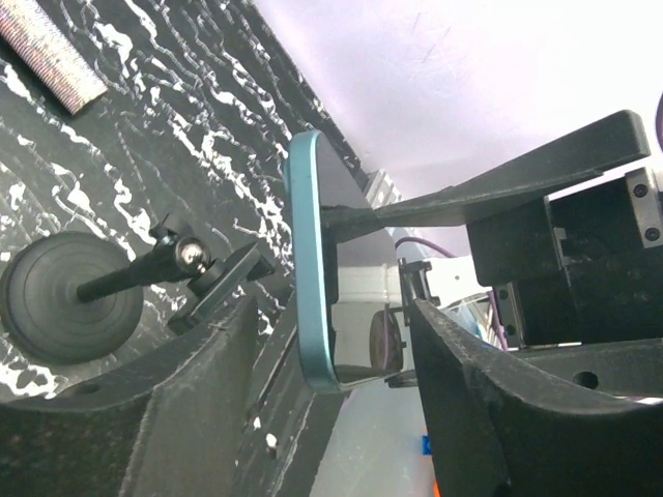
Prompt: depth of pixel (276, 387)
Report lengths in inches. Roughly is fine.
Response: 21 inches.

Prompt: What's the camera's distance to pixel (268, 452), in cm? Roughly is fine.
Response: 51 centimeters.

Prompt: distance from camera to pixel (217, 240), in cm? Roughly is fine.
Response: 52 centimeters.

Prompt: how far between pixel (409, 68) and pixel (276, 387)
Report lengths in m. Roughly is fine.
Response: 0.50 meters.

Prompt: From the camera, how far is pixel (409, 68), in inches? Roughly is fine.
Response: 27 inches.

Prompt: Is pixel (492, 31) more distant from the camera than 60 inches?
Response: No.

